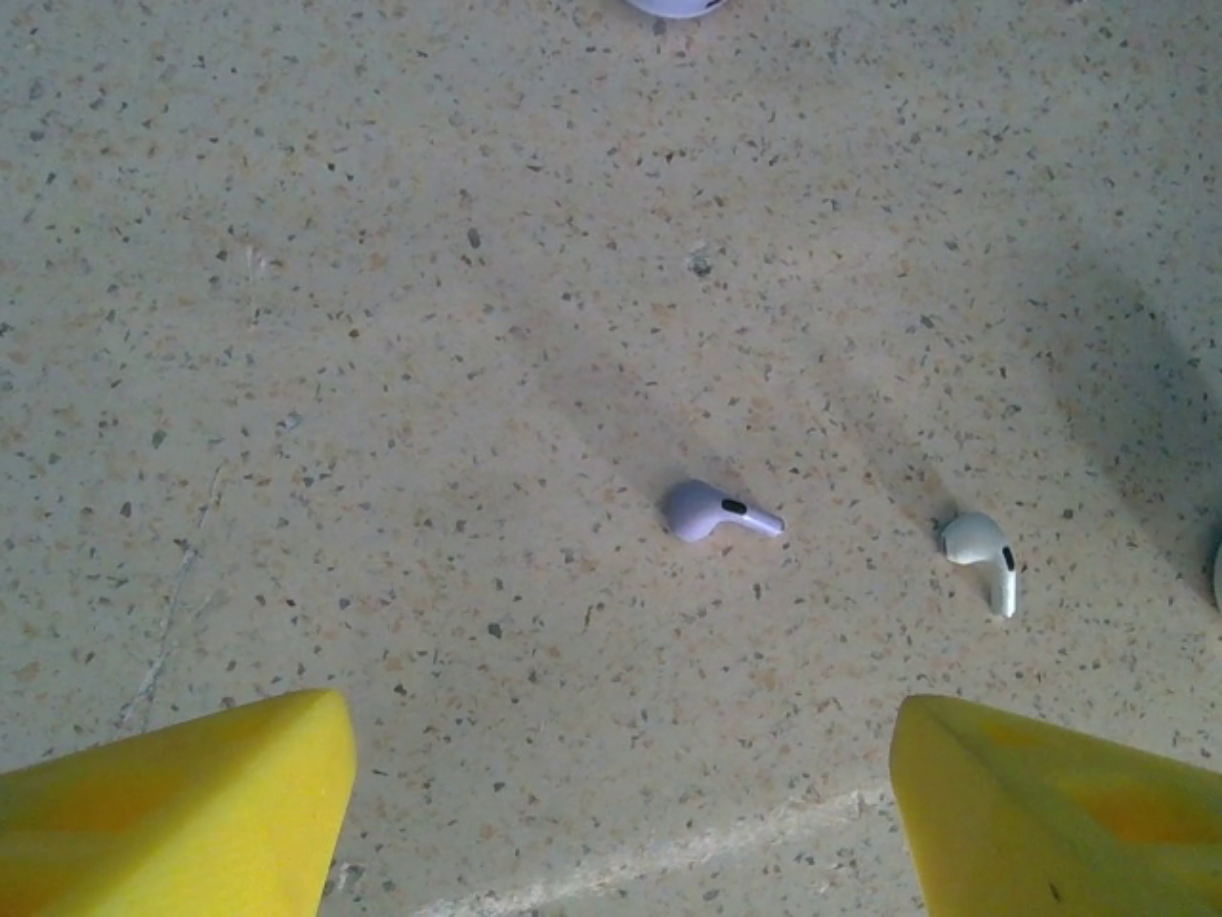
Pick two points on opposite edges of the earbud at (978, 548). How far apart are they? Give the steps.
Actual size ≈ 2.6 cm
Edge pixels: (953, 520), (1017, 591)
Size in the image = sqrt((1017 - 953)^2 + (591 - 520)^2) = 96 px
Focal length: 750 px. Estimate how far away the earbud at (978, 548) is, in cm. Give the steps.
Distance = focal length * actual size / size in the image = 750 * 2.6 / 96 = 20.3 cm
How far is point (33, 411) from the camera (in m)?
0.180
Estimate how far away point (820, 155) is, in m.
0.223
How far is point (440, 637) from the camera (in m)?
0.193
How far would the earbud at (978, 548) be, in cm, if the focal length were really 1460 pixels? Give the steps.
Distance = focal length * actual size / size in the image = 1460 * 2.6 / 96 = 39.5 cm
